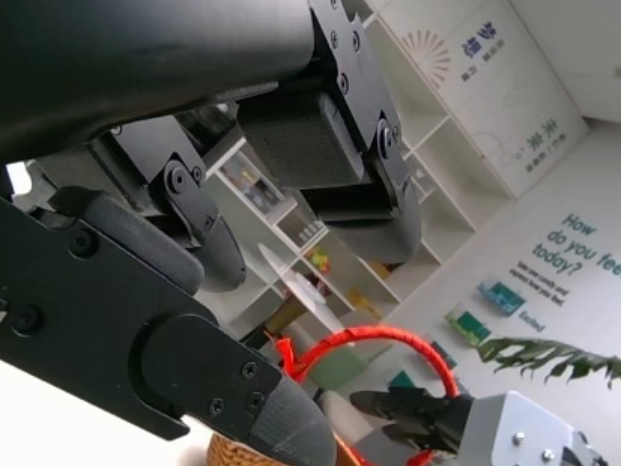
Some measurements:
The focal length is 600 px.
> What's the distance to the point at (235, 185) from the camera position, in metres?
3.85 metres.
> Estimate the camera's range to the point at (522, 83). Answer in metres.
3.82 metres.
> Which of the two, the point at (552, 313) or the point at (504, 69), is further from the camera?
The point at (504, 69).
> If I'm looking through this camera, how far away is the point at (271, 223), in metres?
3.93 metres.
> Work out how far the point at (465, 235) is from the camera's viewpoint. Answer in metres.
4.13 metres.
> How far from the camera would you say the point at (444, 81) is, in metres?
3.69 metres.
